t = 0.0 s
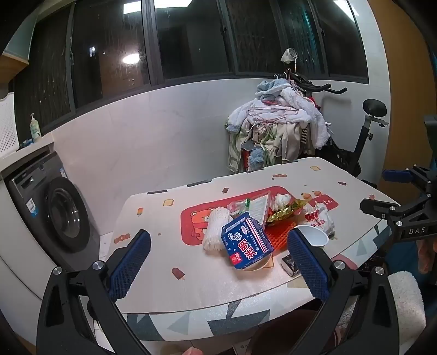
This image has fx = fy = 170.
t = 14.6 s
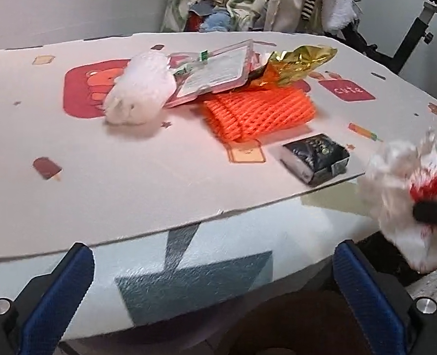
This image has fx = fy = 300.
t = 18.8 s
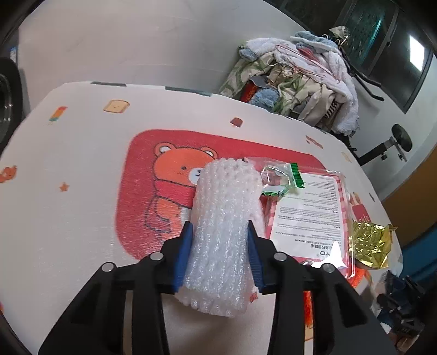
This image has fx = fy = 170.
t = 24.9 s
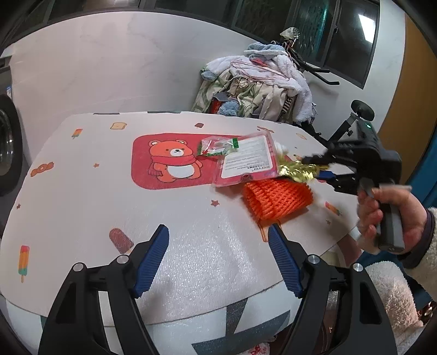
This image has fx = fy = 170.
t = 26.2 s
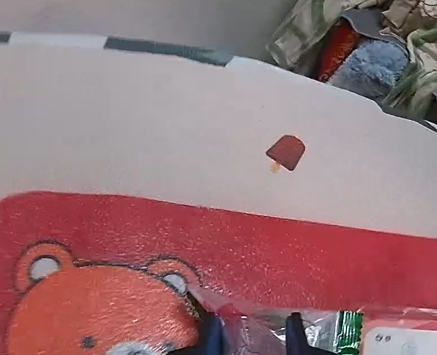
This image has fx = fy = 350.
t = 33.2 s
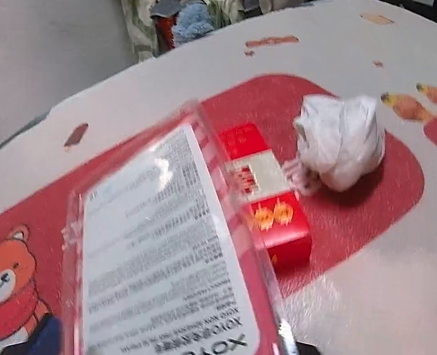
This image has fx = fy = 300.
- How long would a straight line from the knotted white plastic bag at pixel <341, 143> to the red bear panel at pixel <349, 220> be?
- Approximately 41 millimeters.
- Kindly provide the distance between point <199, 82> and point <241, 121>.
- 86 millimeters
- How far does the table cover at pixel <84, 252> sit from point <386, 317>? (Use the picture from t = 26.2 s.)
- About 139 millimeters apart.
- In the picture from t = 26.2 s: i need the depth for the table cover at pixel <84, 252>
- Somewhere near 145 millimeters.
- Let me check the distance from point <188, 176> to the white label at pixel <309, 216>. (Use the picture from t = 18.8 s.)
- That's roughly 147 millimeters.
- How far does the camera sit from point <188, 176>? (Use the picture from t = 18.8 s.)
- It's roughly 191 millimeters from the lens.
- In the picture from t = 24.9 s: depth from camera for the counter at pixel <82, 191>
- Approximately 194 millimeters.
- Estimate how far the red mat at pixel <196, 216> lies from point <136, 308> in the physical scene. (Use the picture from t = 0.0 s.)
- Approximately 337 millimeters.
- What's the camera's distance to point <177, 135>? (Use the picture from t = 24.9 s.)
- The camera is 379 millimeters from point <177, 135>.
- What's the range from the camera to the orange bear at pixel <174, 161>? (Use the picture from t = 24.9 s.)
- About 301 millimeters.
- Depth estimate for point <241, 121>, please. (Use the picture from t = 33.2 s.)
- Depth: 230 millimeters.
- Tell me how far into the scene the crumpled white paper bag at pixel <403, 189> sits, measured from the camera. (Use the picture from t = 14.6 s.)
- The depth is 204 millimeters.
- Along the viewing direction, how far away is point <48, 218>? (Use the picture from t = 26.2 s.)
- Depth: 151 millimeters.
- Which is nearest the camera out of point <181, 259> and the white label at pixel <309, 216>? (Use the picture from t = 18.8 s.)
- Going with point <181, 259>.
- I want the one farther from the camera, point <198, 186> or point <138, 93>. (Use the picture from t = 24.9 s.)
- Point <138, 93> is further.
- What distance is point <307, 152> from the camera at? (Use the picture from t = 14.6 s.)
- Somewhere near 292 millimeters.
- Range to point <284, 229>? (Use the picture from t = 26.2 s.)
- Estimated at 183 millimeters.
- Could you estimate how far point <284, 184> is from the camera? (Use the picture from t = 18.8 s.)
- Approximately 199 millimeters.
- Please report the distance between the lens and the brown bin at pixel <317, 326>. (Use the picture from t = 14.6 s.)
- It's 410 millimeters away.
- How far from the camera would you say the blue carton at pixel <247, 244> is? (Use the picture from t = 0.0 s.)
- The depth is 315 millimeters.
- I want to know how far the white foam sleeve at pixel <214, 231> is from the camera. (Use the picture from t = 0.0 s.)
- 392 millimeters.
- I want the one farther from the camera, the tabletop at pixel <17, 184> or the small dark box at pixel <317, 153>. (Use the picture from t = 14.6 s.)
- The small dark box, it's more distant.
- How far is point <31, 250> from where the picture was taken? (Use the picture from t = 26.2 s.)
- About 138 millimeters from the camera.
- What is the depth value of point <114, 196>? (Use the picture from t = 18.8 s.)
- It's roughly 145 millimeters from the lens.
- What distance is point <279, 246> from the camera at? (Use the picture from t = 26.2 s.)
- That's 174 millimeters.
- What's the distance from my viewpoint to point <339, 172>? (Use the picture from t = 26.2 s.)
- Roughly 230 millimeters.
